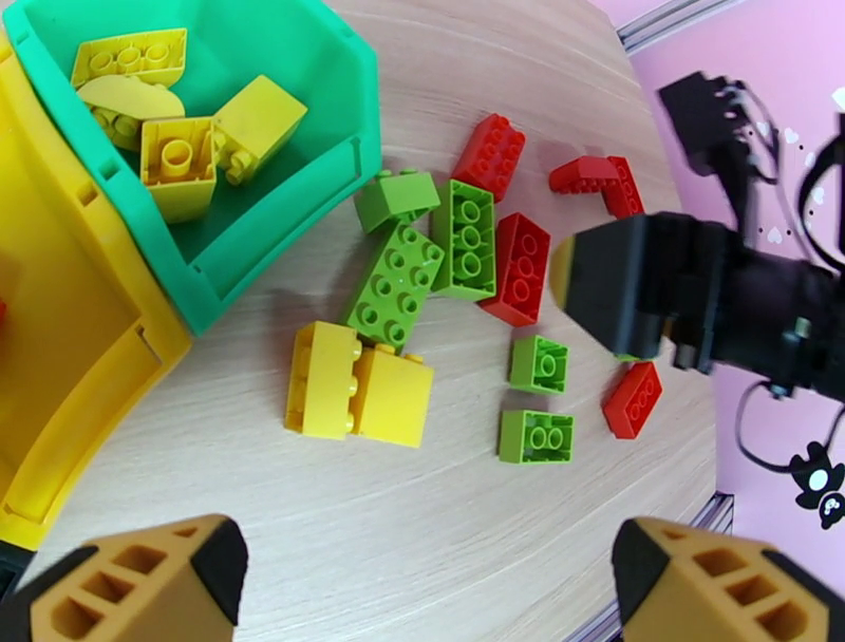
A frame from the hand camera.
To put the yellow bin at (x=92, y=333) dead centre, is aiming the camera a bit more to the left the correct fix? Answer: yes
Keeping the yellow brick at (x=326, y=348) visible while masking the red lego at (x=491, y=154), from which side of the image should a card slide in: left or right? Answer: right
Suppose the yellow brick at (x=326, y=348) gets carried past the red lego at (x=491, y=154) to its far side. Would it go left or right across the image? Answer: right
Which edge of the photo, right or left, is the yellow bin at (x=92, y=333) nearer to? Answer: left
